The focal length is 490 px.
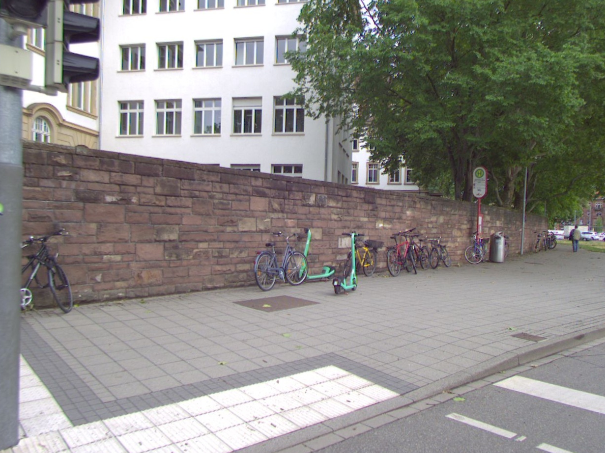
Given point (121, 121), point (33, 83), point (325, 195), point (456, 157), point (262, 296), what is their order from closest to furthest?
point (33, 83) < point (262, 296) < point (325, 195) < point (456, 157) < point (121, 121)

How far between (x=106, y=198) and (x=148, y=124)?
21125 mm

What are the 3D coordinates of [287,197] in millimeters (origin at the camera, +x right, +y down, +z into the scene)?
(-326, -620, 10631)

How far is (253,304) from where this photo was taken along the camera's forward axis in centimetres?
767

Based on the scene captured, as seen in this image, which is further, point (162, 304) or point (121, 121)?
point (121, 121)

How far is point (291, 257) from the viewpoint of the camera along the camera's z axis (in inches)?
407

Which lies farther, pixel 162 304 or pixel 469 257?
pixel 469 257

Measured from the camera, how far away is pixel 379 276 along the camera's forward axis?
12313 millimetres

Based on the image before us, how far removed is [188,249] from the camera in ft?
28.1

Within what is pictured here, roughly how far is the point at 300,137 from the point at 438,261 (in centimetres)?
1138

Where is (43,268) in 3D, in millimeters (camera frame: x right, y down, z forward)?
(-3625, 572, 6694)

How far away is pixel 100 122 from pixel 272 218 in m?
21.3

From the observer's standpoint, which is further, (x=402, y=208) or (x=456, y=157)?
(x=456, y=157)

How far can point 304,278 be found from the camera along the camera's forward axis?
10412 mm

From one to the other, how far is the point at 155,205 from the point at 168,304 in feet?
5.44

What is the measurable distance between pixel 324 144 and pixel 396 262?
527 inches

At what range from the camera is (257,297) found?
8352mm

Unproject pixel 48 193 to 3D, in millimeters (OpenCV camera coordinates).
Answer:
(-3552, -450, 6693)

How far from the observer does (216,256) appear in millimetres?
9044

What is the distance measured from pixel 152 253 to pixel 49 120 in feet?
64.5

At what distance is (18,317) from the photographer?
606 cm

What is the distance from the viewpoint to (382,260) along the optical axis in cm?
1373

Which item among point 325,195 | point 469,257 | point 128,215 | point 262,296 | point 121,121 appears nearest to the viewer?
point 128,215
